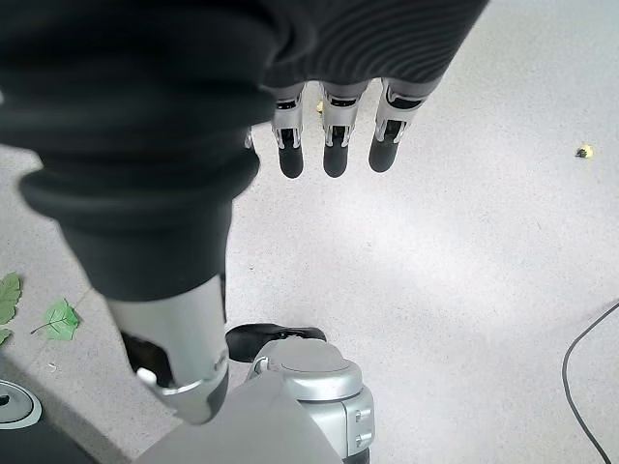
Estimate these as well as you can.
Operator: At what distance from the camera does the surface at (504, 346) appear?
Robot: ~56.0 cm
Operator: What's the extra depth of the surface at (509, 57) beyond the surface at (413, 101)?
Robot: ~53.7 cm
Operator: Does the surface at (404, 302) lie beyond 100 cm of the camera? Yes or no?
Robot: No
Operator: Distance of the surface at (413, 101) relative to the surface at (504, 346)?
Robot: ~59.6 cm
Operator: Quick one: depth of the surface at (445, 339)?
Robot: ~56.2 cm
